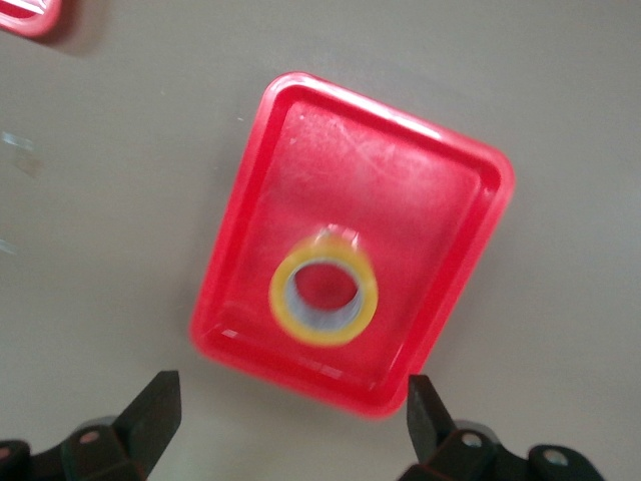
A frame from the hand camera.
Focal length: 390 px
Give me the depth of the tape near (x=323, y=295).
[1] 67.7 cm
[2] 152.9 cm
[3] 45.0 cm
[4] 101.7 cm
Answer:
[3]
For my depth test, please say which of the spot at (x=327, y=350) and the spot at (x=468, y=186) is the farther object.
[1] the spot at (x=327, y=350)
[2] the spot at (x=468, y=186)
Answer:
[1]
dist the tape near (x=323, y=295) to the tray near (x=370, y=159)?
[1] 16.1 cm
[2] 8.2 cm
Answer:
[1]
